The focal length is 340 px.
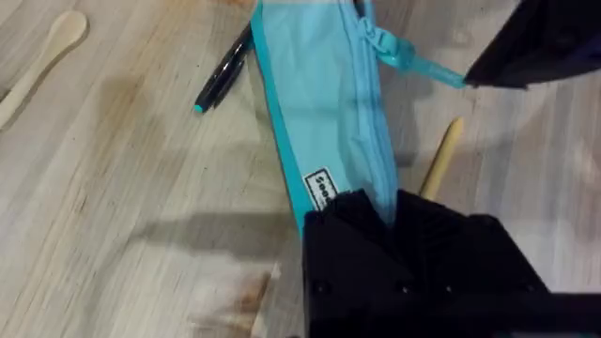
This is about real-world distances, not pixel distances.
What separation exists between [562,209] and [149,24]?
377 mm

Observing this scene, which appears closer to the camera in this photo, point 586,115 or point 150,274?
point 150,274

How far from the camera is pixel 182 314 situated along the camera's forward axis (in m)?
0.238

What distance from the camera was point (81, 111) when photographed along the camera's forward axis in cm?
26.6

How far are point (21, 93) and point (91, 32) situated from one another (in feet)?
0.236

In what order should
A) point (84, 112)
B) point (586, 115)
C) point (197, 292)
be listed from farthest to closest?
point (586, 115) → point (84, 112) → point (197, 292)

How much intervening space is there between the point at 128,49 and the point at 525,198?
34.9 centimetres

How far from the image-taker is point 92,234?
245mm

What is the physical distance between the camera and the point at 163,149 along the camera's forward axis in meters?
0.264

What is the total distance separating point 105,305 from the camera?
0.235m

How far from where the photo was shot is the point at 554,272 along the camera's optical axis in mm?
269

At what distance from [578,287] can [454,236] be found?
0.200 meters

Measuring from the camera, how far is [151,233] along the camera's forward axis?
9.79 inches

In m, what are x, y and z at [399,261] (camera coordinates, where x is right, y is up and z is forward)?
(0.041, -0.036, 0.137)

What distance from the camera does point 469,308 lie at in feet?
0.342

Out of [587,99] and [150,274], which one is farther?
[587,99]

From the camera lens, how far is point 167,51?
0.284m

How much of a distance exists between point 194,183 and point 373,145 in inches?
5.53

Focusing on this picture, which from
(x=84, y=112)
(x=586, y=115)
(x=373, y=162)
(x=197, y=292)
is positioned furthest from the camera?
(x=586, y=115)

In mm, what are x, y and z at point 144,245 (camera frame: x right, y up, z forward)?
(-111, -53, 246)

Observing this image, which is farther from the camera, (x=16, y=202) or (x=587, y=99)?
(x=587, y=99)

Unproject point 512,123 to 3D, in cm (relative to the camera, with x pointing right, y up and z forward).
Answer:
(18.7, 4.3, 29.7)

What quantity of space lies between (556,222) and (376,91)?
0.205 meters
